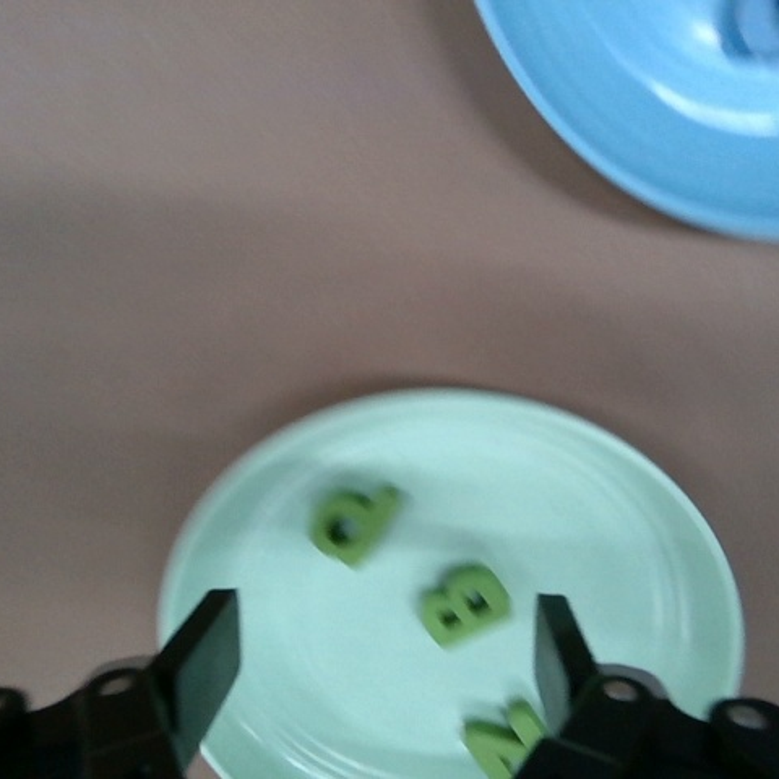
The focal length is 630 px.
- Say how the jaws should travel, in their own frame, to arrive at the pale green plate seen at (291, 487). [mm] Count right and down and forward as positive.
= [-36, -26, 54]
- If the end effector should aim straight at the blue plate seen at (666, 148), what in-plane move is needed? [mm] Count right and down as positive.
= [78, -131]
- Would moving the gripper 40 mm in its pointing direction leave it still before the blue plate seen at (666, 148)? Reply YES or NO.
= NO
